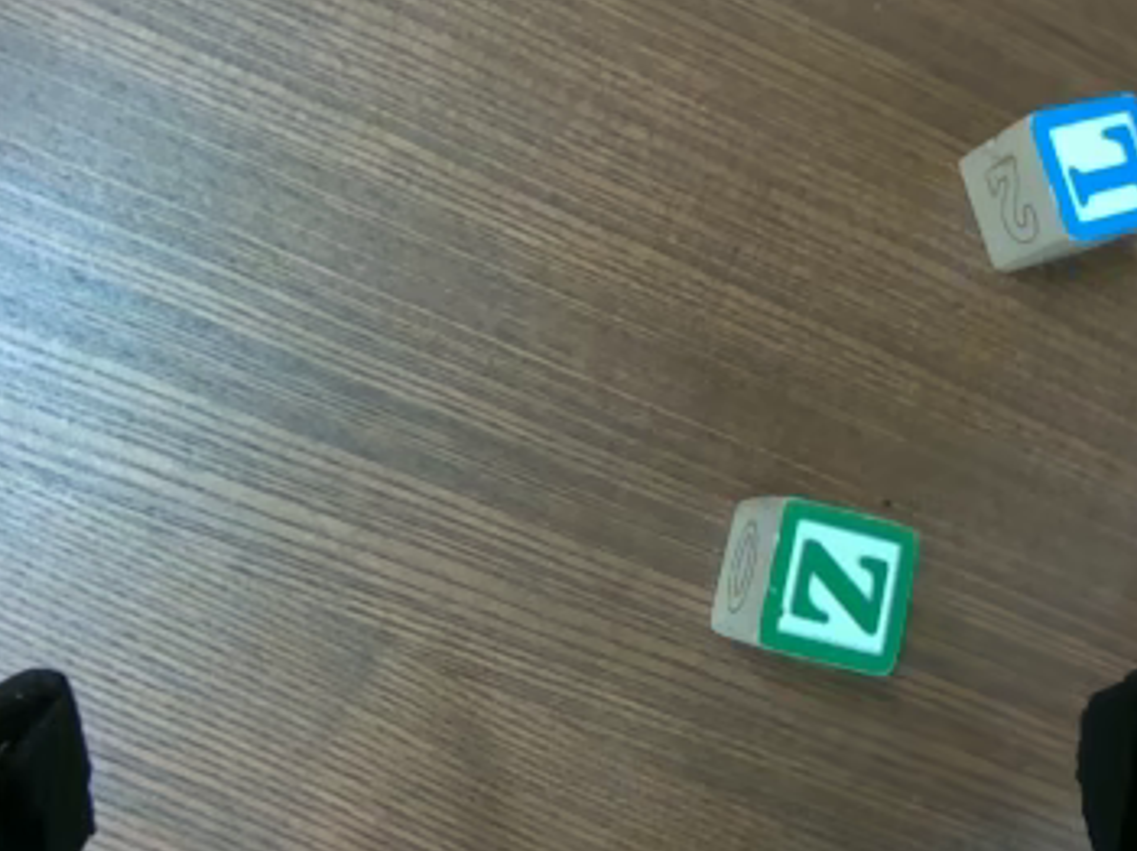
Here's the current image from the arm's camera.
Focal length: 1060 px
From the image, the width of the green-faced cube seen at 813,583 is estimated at 1.5 in.
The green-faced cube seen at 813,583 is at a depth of 8.2 in.
